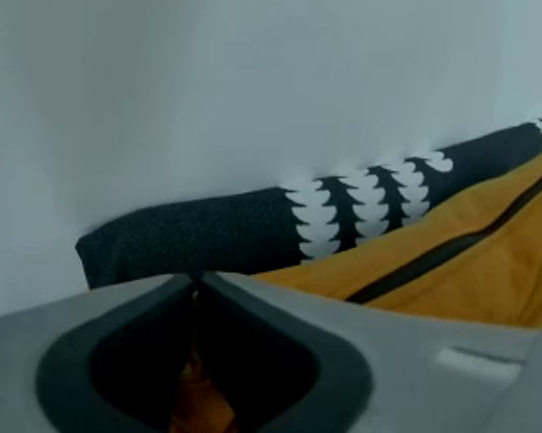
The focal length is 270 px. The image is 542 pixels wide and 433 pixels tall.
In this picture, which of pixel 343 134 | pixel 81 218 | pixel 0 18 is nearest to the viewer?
pixel 0 18

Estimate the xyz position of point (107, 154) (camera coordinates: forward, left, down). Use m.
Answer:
(0.193, 0.136, -0.048)

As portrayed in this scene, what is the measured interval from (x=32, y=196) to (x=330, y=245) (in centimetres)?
29.8

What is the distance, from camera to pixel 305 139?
258 mm

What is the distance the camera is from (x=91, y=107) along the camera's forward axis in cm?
16.2

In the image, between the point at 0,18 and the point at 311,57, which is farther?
the point at 311,57

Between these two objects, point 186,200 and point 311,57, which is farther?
point 186,200

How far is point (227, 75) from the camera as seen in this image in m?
0.187

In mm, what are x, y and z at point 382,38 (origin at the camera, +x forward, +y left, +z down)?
(215, -112, -154)

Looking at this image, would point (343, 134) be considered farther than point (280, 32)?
Yes

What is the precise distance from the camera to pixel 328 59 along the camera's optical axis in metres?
0.210

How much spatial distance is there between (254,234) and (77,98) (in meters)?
0.194

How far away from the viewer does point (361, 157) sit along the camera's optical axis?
0.304 m

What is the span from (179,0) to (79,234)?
244 mm

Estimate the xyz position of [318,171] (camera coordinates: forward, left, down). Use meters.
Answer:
(0.292, -0.051, -0.046)

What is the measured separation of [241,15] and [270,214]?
0.177m

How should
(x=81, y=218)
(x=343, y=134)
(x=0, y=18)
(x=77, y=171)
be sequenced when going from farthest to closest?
(x=343, y=134) → (x=81, y=218) → (x=77, y=171) → (x=0, y=18)

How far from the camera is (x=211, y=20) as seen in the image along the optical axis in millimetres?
153

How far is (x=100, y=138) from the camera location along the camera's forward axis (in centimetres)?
18.2

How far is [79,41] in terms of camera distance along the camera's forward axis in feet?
0.413

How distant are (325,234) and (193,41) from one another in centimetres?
21.5

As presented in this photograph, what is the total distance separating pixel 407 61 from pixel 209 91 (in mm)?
206

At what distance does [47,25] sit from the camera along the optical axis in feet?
0.353
